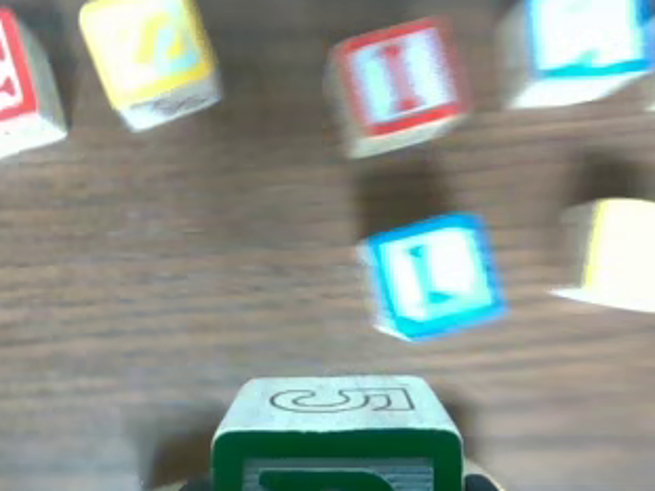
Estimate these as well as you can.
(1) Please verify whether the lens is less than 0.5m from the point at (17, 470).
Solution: yes
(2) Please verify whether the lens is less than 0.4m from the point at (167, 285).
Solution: yes
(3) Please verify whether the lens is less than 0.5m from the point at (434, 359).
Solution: yes
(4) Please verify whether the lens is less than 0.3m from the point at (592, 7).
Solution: yes
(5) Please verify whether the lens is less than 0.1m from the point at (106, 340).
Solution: no
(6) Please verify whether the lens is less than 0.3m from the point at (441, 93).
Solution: yes
